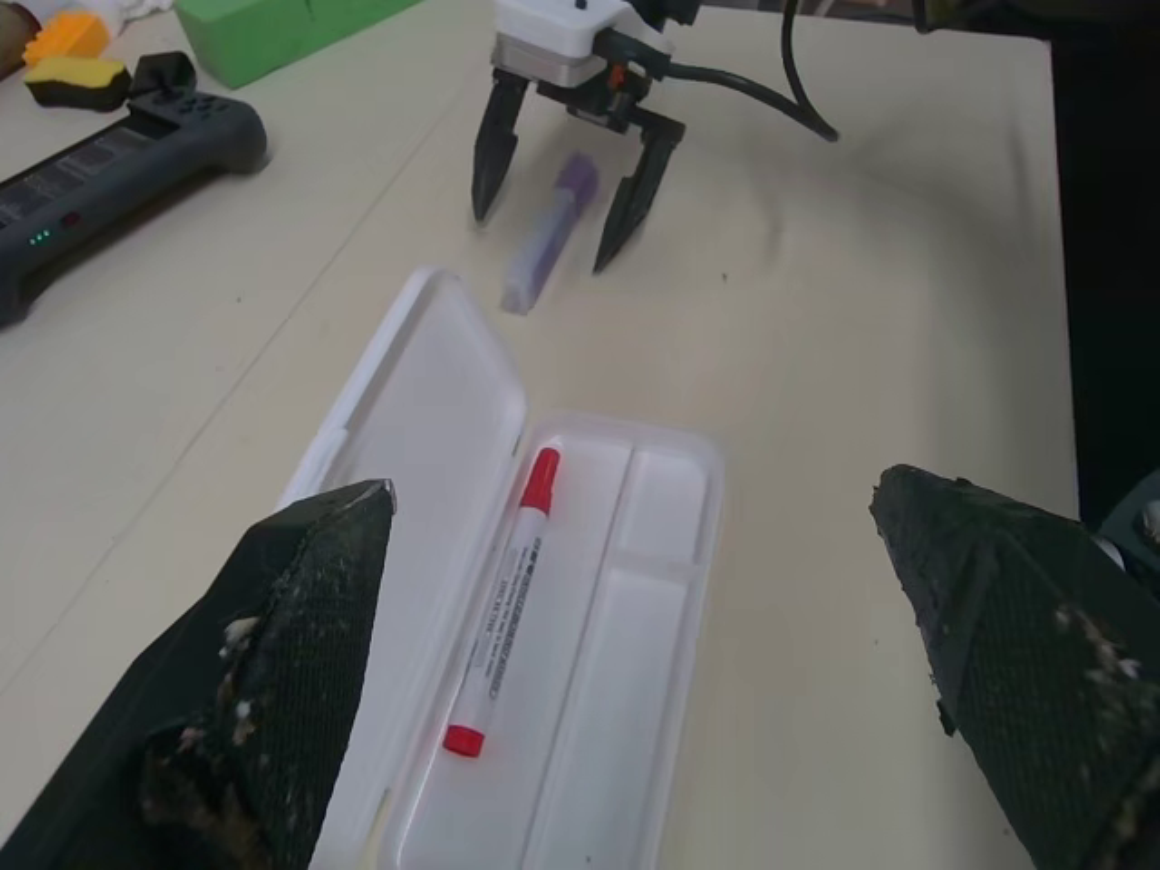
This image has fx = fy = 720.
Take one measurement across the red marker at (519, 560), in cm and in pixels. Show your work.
Physical size ≈ 12.4 cm
Edge pixels: (459, 752), (554, 449)
Apparent size = sqrt((554 - 459)^2 + (752 - 449)^2) = 318 px
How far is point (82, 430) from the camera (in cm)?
33.9
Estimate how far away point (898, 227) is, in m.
0.393
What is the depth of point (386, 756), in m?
0.234
